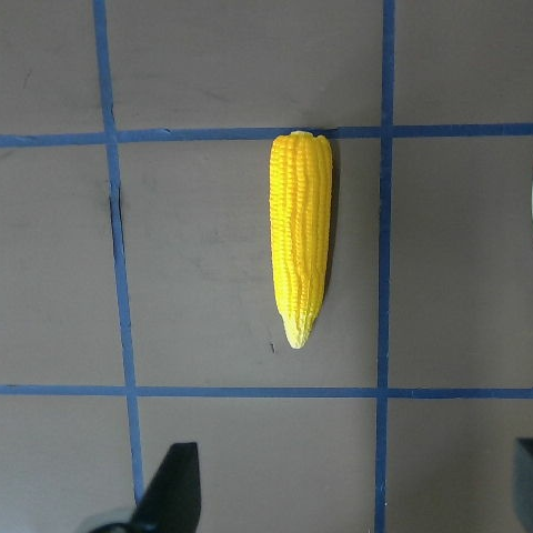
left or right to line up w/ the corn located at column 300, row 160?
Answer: Left
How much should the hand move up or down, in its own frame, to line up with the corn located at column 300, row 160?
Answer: 11.6 cm up
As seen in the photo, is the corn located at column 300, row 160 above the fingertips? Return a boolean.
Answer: True
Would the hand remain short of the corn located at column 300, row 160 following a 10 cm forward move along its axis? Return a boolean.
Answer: True
